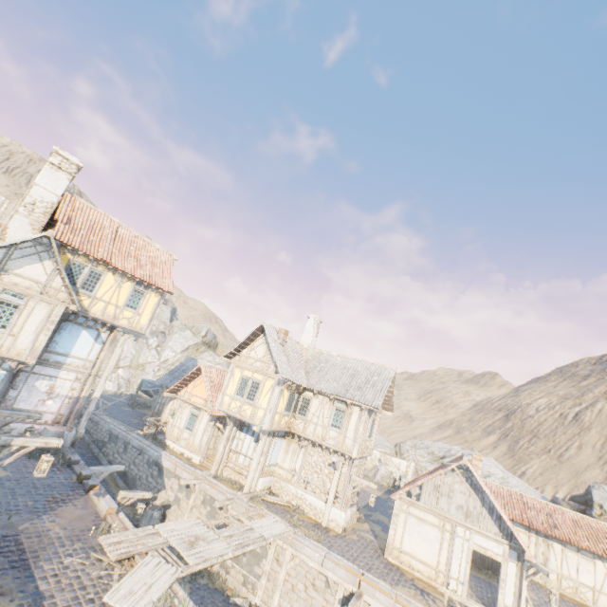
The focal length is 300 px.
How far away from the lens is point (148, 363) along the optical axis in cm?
4762

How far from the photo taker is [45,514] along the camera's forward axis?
34.8ft

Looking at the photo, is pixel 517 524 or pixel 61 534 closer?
pixel 61 534

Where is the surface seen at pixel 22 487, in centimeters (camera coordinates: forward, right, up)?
(1175, -1089, -711)

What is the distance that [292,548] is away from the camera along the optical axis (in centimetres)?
1447

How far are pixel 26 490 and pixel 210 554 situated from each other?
7.51 m

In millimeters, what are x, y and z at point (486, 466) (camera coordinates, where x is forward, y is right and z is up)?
(34812, 20942, -18657)

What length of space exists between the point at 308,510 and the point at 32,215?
2246cm

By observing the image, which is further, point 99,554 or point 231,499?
point 231,499

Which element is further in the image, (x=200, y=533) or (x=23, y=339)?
(x=23, y=339)

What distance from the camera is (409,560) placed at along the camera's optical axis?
50.4 feet

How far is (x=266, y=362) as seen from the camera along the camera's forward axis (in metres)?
19.1

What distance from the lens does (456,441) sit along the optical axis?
2680 inches

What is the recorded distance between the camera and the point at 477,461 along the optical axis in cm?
1717

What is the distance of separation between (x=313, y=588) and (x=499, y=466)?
35.8 metres

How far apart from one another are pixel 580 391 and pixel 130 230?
90336 mm

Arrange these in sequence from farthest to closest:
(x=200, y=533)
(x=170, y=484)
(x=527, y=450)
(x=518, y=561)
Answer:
1. (x=527, y=450)
2. (x=170, y=484)
3. (x=518, y=561)
4. (x=200, y=533)

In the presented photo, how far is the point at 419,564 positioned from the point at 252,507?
8.82 m

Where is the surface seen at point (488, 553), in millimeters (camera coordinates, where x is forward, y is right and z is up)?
(14203, 8677, -11695)

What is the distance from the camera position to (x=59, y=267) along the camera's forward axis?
14727 millimetres

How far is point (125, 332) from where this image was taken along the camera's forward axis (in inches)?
729

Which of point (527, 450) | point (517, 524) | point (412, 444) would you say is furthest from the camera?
point (527, 450)

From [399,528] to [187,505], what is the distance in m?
12.0
